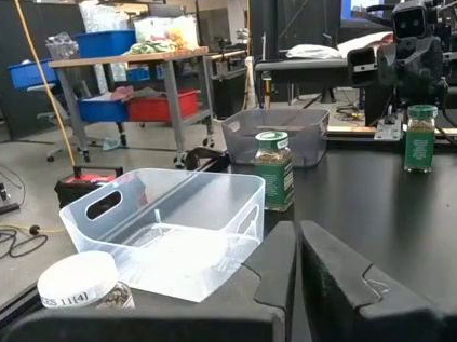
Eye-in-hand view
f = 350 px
What distance separates the box at (170, 230) from the camera? No need to be exact.

473mm.

open gripper how much for the green-lidded jar at (272, 168)? No need to be exact.

50mm.

wondering how long the green-lidded jar at (272, 168) is
No need to be exact.

114mm.

